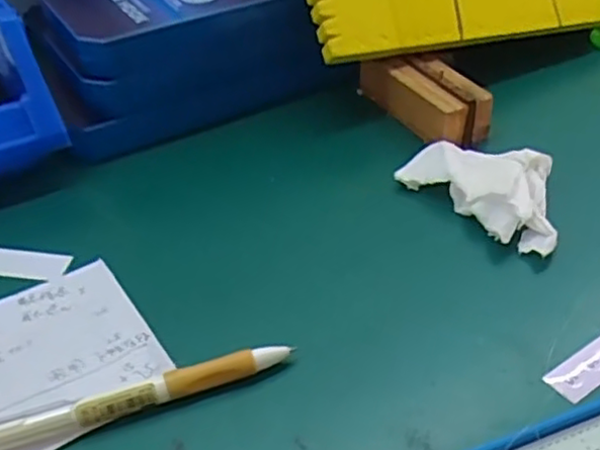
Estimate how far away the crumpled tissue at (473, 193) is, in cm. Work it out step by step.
Edge pixels: (408, 162), (555, 248)
Actual span ≈ 9.5 cm
Span in pixels = √((555 − 408)² + (248 − 162)²) = 170 px
Focal length ≈ 680 px
Depth = focal length × actual span / span in pixels = 680 × 9.5 / 170 = 38.0 cm
